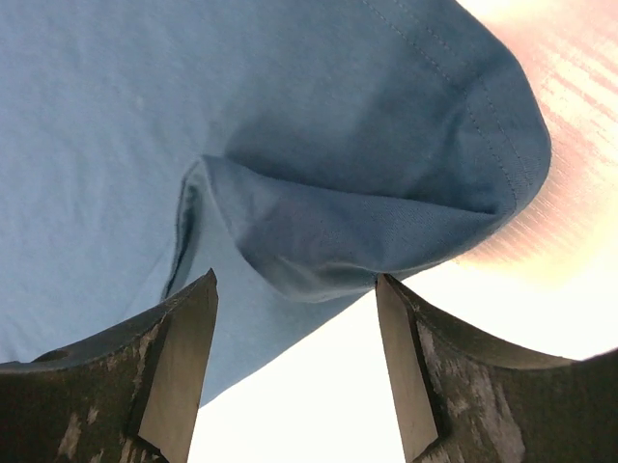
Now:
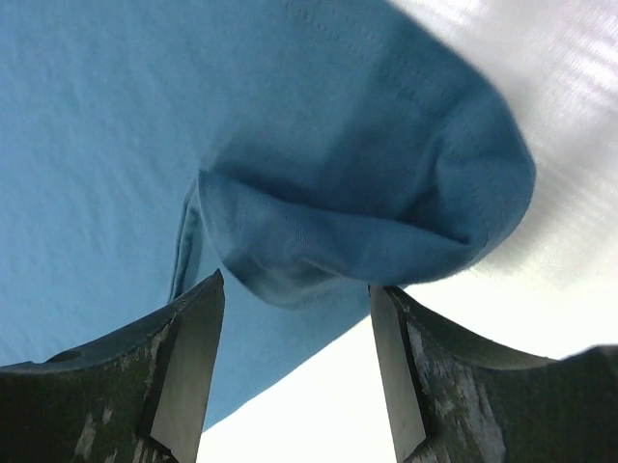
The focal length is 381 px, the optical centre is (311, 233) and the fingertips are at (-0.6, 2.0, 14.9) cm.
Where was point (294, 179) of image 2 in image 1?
[308, 151]
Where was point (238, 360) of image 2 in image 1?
[224, 343]
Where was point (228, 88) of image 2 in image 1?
[247, 51]
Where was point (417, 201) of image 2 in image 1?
[435, 176]
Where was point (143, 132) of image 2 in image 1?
[148, 93]
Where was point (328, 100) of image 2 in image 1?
[352, 68]
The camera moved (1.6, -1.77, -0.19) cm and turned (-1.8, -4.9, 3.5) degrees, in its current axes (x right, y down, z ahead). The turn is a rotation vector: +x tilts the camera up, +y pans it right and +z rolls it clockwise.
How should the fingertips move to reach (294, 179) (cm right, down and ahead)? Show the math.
Same point in image 1: (308, 151)
Lens distortion: small
Without the rotation = (308, 151) rotated by (1.8, 4.9, -3.5) degrees = (335, 138)
Shift in x = 335 − 294 = 41 px
Pixels from centre = 335 − 311 = 24 px
Depth = (focal length × move right − pixels from centre × move ahead) / shift = (381 × 1.6 − 24 × (-0.19)) / 41 = (609.6 − (-4.56)) / 41 = 614.16 / 41 = 15.0 cm
Right of the camera = (x − centre x) × depth / focal length = (294 − 311) × 15.0 / 381 = -0.7 cm
Down from the camera = (y − centre y) × depth / focal length = (179 − 233) × 15.0 / 381 = -2.1 cm
From the fingertips = (right, down, depth) − fingertips = (-0.7, -2.1, 15.0) − (-0.6, 2.0, 14.9) = (-0.1, -4.1, 0.1) cm
Would closing now pinch that exact spot? no
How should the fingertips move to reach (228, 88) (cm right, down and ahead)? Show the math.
Same point in image 1: (247, 51)
Lens distortion: small
Without the rotation = (247, 51) rotated by (1.8, 4.9, -3.5) degrees = (268, 42)
Shift in y = 42 − 88 = -46 px
Pixels from centre = 42 − 233 = -191 px
Depth = (focal length × move down − pixels from centre × move ahead) / shift = (381 × (-1.77) − (-191) × (-0.19)) / (-46) = (-674.37 − 36.29) / (-46) = -710.66 / (-46) = 15.4 cm
Right of the camera = (x − centre x) × depth / focal length = (228 − 311) × 15.4 / 381 = -3.4 cm
Down from the camera = (y − centre y) × depth / focal length = (88 − 233) × 15.4 / 381 = -5.9 cm
From the fingertips = (right, down, depth) − fingertips = (-3.4, -5.9, 15.4) − (-0.6, 2.0, 14.9) = (-2.8, -7.9, 0.5) cm
Would closing now pinch that exact spot? no
